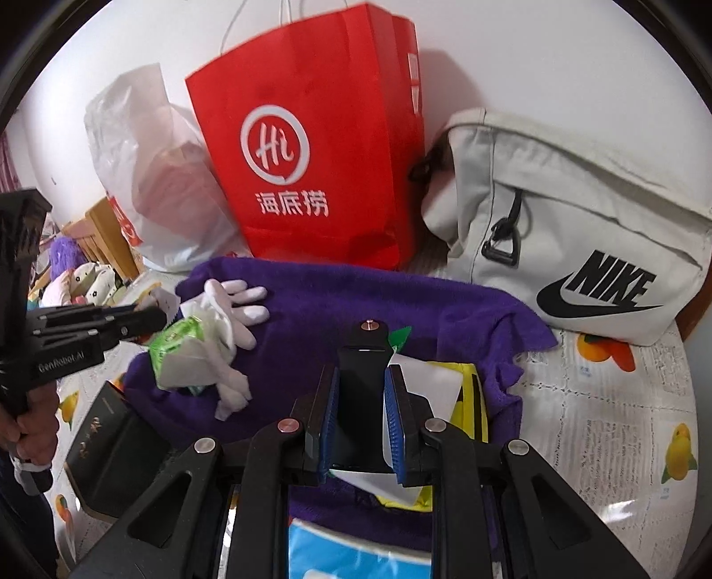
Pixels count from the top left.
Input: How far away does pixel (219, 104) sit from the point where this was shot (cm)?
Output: Seen from the camera, pixel (219, 104) lies at a depth of 20.0 cm.
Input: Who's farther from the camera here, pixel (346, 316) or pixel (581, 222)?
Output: Between pixel (346, 316) and pixel (581, 222), the object deeper in the scene is pixel (346, 316).
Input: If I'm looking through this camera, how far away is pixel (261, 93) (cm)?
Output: By my estimate, pixel (261, 93) is 18.2 cm from the camera.
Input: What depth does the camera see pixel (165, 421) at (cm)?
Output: Pixel (165, 421) sits 17.5 cm from the camera.
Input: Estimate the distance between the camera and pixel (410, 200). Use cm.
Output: The camera is separated from pixel (410, 200) by 25.8 cm.
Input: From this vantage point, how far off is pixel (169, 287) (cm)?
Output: By my estimate, pixel (169, 287) is 35.3 cm from the camera.
